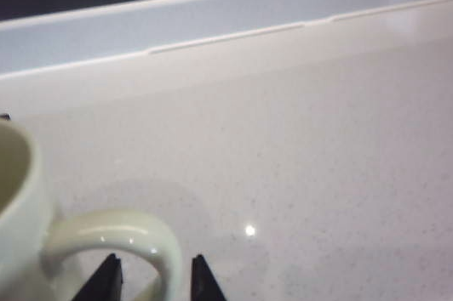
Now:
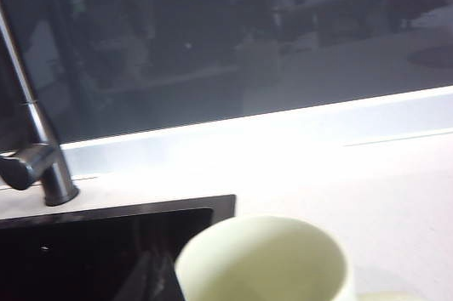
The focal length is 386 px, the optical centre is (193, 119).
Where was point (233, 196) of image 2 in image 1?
[8, 116]
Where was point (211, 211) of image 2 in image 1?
out of view
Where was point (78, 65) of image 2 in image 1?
out of view
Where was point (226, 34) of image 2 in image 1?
out of view
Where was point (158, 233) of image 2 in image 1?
out of view
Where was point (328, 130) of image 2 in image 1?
[134, 34]
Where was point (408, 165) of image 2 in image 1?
[212, 67]
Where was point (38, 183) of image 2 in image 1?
out of view
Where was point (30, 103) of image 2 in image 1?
out of view
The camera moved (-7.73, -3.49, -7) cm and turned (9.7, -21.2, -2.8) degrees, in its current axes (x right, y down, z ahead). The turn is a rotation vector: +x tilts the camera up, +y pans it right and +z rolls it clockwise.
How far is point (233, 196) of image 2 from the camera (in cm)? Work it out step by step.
In image 1: (8, 116)
Lens distortion: small
Corrected for the turn = (8, 116) rotated by (-9.7, 21.2, 2.8) degrees = (161, 175)
Disparity in x = 161 - 233 = -72 px
Pixels from centre = 161 - 193 = -32 px
Depth = (focal length × move right - pixels from centre × move ahead) / disparity = (386 × (-7.73) - (-32) × (-7)) / (-72) = (-2983.78 - 224) / (-72) = -3207.78 / (-72) = 44.6 cm
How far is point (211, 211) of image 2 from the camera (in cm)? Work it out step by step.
In image 1: out of view, so can't triangulate
Depth ≈ 42.7 cm
